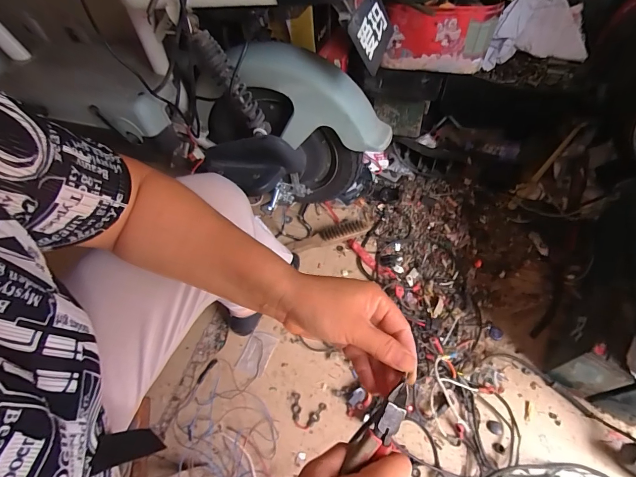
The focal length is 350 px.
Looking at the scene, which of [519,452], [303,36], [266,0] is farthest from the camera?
[303,36]

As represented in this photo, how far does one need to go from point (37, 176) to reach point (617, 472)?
956 mm

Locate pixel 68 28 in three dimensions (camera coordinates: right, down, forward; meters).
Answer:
(-0.735, -0.620, 1.034)

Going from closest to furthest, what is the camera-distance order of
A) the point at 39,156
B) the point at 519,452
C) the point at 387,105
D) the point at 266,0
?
1. the point at 39,156
2. the point at 266,0
3. the point at 519,452
4. the point at 387,105

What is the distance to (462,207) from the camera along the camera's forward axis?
0.96 m

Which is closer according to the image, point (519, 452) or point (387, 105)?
point (519, 452)

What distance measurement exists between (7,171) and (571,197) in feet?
3.58

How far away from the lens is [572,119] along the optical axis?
930mm

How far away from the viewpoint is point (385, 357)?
0.30 meters

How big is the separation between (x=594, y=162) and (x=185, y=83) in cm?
109.8

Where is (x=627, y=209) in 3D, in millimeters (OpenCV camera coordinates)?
(690, -65, 781)

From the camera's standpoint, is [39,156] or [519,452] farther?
[519,452]

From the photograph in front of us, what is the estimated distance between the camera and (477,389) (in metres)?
0.70

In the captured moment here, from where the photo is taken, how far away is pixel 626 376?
1.884ft

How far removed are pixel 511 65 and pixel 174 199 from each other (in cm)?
98.4

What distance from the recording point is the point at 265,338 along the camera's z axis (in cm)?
80.7

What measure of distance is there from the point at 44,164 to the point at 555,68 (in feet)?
3.52

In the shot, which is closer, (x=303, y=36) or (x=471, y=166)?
(x=303, y=36)

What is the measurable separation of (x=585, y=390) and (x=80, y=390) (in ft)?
2.71

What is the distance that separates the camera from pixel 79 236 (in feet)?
1.03

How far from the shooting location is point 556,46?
89.2cm

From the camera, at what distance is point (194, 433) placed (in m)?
0.71

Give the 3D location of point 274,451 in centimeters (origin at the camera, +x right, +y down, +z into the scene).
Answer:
(-8.6, 42.2, 69.5)
